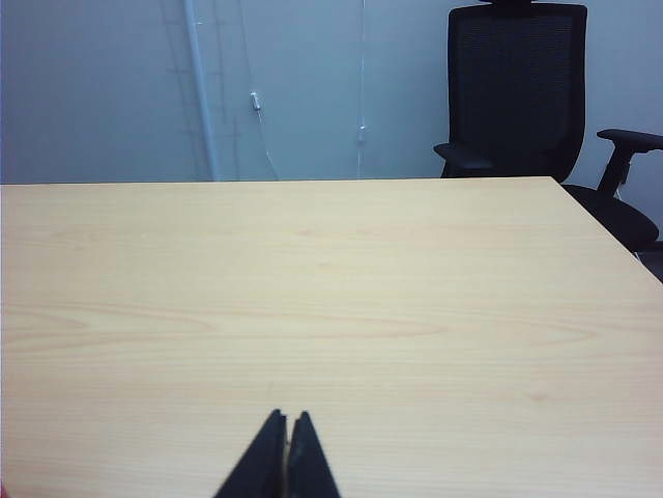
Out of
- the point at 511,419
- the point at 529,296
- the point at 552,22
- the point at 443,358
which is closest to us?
the point at 511,419

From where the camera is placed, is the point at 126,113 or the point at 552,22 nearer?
the point at 552,22

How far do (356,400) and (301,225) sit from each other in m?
0.30

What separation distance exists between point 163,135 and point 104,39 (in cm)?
38.8

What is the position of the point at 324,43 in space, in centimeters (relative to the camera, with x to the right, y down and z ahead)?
(-4.6, -74.8, 173.1)

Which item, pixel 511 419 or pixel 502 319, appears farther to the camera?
pixel 502 319

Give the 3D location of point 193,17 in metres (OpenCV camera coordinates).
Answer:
(-0.522, -0.833, 1.713)

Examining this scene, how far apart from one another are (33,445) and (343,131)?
1.69 metres

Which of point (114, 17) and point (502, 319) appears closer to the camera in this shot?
point (502, 319)

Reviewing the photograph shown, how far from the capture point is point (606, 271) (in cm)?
46.5

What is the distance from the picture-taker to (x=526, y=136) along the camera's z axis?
1.49m

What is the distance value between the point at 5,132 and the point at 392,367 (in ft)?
7.09

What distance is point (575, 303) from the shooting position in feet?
1.37

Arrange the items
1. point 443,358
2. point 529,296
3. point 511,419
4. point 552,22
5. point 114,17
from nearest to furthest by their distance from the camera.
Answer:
point 511,419 → point 443,358 → point 529,296 → point 552,22 → point 114,17

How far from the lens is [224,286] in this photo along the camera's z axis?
458 millimetres

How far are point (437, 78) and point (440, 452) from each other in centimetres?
169.0

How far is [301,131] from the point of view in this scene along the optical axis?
1.87 meters

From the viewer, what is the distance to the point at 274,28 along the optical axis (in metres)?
1.72

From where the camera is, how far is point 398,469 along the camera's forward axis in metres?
0.27

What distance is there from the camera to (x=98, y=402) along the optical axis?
32.7cm

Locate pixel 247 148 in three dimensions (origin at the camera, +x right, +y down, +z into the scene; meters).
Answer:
(-0.368, -0.401, 1.917)

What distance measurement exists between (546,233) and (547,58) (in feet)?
3.67

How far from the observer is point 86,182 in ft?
6.58
